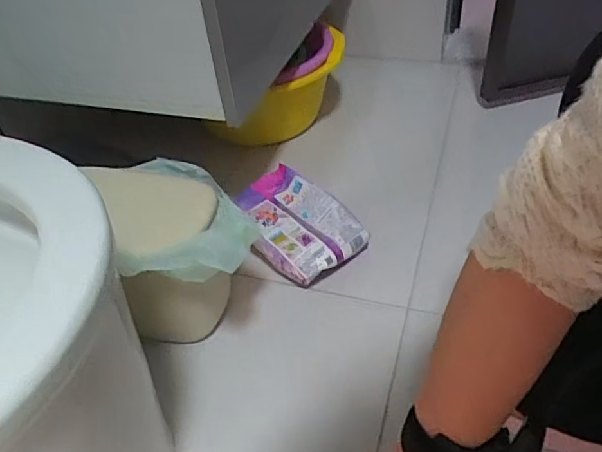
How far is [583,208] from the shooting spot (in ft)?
0.886

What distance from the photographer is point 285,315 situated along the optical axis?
30.31 inches

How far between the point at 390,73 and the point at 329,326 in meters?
0.826

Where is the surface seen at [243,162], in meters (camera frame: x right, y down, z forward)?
(-0.137, -0.150, 1.200)

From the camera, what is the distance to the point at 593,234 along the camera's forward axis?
270mm

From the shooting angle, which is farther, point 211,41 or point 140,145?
point 140,145

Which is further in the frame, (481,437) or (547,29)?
(547,29)

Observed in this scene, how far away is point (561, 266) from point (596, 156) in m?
0.062

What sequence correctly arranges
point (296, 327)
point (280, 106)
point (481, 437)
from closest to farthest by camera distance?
point (481, 437)
point (296, 327)
point (280, 106)

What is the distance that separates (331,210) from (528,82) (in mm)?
640

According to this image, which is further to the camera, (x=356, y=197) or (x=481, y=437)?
(x=356, y=197)

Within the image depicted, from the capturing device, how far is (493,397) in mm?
350

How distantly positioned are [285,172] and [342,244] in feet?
0.588

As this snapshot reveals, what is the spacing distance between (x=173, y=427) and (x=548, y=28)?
104.5cm

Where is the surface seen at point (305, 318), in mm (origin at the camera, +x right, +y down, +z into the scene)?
(6, 140, 767)

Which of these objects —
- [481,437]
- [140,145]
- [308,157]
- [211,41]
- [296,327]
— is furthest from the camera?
[308,157]

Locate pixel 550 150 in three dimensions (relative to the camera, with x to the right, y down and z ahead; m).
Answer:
(0.143, -0.043, 0.289)

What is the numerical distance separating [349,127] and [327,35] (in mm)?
230

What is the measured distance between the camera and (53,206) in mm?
395

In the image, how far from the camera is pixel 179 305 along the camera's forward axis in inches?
26.82

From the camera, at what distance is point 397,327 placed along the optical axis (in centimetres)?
74.5

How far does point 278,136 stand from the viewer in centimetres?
109.8

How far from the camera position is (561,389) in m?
0.364
